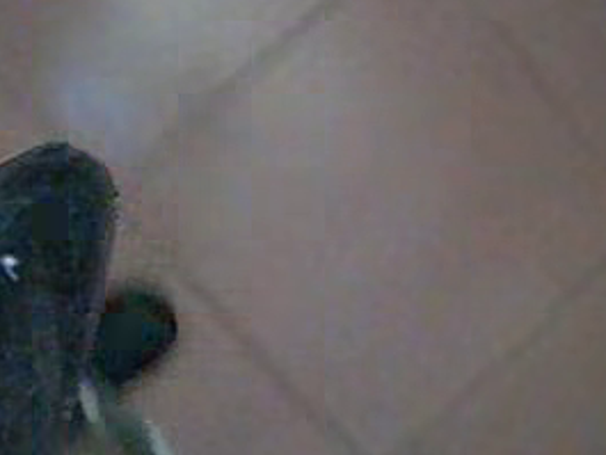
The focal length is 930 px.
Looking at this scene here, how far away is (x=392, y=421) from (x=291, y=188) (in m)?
0.19

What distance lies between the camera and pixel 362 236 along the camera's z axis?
69.1 cm

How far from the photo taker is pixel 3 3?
2.057 feet

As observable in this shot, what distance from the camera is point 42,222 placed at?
0.270 ft

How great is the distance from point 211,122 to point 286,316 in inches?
6.03

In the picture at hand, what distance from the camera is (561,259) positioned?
70.0cm

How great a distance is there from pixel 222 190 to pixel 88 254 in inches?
22.82

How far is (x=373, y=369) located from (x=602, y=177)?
0.22m

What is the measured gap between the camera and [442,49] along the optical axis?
2.198 ft

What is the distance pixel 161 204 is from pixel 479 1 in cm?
27.3

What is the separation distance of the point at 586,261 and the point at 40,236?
66.7cm

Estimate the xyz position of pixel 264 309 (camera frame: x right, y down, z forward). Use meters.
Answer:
(-0.027, 0.059, 0.690)

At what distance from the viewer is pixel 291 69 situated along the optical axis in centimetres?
66.1

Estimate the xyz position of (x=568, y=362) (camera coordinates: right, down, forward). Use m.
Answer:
(0.202, 0.101, 0.714)

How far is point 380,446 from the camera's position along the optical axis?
2.292 feet

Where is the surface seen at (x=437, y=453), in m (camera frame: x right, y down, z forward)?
(0.100, 0.165, 0.705)

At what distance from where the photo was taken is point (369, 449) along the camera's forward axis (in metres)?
0.70

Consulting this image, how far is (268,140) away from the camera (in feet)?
2.19
